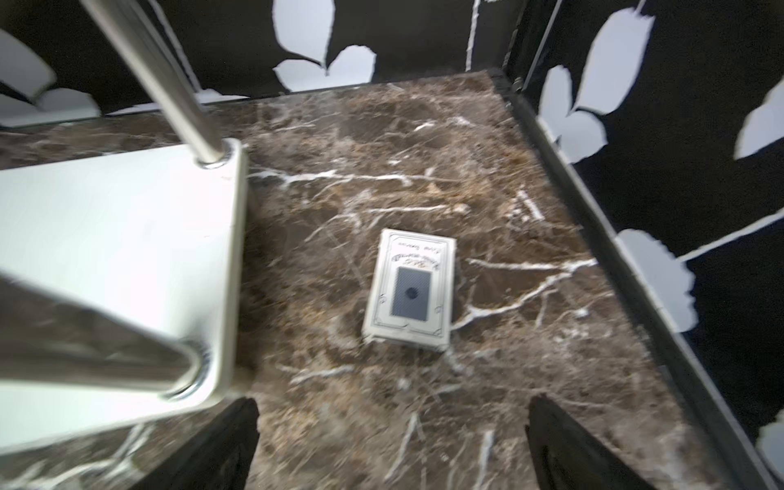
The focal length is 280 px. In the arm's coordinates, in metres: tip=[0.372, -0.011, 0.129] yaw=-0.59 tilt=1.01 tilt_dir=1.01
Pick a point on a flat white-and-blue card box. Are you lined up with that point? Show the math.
Flat white-and-blue card box: at (409, 288)
Where the gripper would land if lowered straight down: (394, 421)
Offset right in the image: about 0.012 m
Offset up in the image: about 0.086 m
Image right, in the arm's axes = (cos(yaw), sin(yaw)) = (cos(-0.59), sin(-0.59)) = (0.831, -0.556)
Image up, in the arm's axes = (-sin(yaw), cos(yaw)) = (0.556, 0.831)
Move = offset right * image right + offset up * image up = 0.012 * (0.831, -0.556) + 0.086 * (0.556, 0.831) = (0.058, 0.065) m
Target = tip + move = (0.372, -0.011) + (0.058, 0.065) = (0.430, 0.054) m
Distance to move = sqrt(0.058^2 + 0.065^2) = 0.087 m
Lined up (within 0.02 m)? 0.087 >= 0.02, so no
